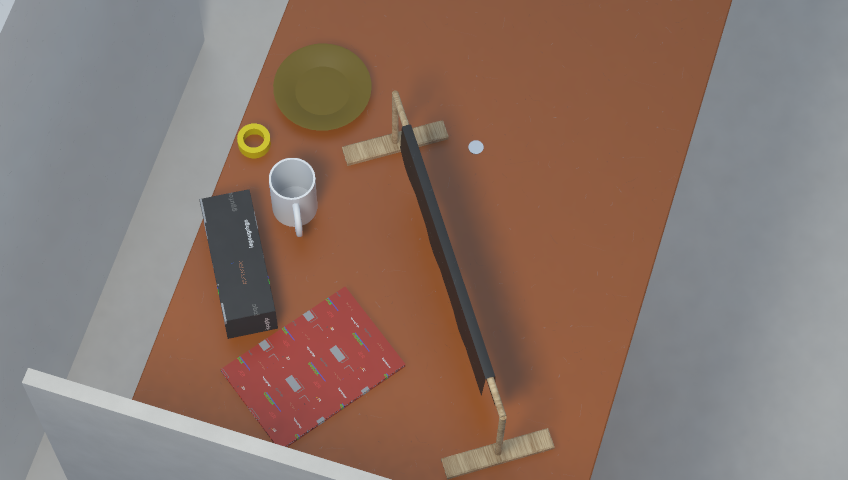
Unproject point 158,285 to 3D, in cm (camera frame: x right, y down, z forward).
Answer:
(-49.3, 8.4, 396.0)

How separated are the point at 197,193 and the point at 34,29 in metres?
0.939

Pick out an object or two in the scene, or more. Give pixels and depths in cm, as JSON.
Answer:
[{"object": "box", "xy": [238, 264], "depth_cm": 308.4}]

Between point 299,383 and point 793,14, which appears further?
point 793,14

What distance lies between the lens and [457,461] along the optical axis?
9.941ft

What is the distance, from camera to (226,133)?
13.411 ft

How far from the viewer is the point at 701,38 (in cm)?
332.4

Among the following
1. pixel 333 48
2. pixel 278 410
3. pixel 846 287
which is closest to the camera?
pixel 278 410

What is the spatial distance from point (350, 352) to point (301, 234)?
18.9 cm

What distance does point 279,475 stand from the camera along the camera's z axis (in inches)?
100.23

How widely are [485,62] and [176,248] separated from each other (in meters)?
0.932

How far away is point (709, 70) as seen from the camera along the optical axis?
3301mm

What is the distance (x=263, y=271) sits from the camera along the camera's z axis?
308.0 cm

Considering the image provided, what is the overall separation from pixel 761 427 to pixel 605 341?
0.842m

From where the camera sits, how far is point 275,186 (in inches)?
124.77

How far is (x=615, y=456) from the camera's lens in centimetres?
383.7

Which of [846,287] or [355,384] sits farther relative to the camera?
[846,287]

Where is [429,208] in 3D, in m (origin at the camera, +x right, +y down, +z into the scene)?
(0.008, -0.044, 3.012)
